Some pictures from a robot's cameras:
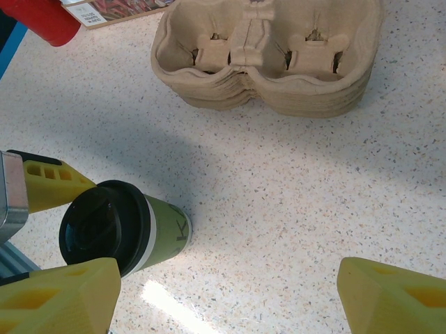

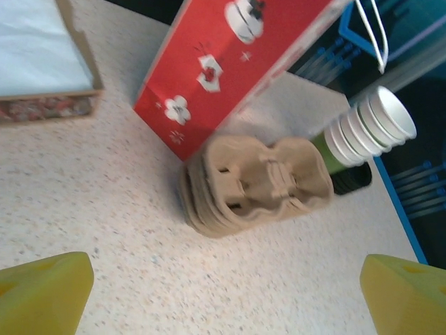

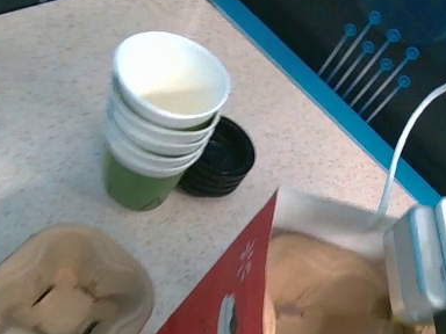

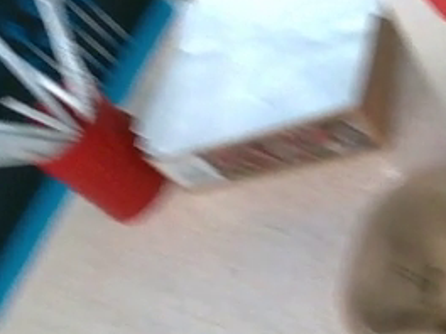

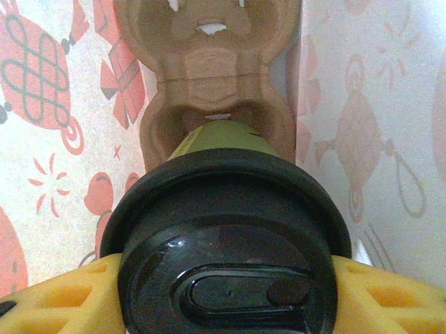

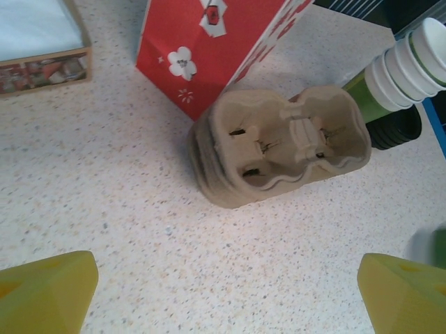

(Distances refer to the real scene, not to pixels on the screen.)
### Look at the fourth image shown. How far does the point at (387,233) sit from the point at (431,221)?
The distance is about 27 mm.

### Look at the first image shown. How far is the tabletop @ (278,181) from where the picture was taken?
Around 310 mm.

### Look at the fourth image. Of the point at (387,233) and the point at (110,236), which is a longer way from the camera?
The point at (110,236), it's more distant.

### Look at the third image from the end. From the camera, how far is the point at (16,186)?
The camera is 810 mm from the point at (16,186).

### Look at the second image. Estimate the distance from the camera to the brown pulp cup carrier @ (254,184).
Roughly 345 mm.

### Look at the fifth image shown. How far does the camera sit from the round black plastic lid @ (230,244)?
70 mm.

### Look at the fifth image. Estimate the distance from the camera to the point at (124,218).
The camera is 85 mm from the point at (124,218).

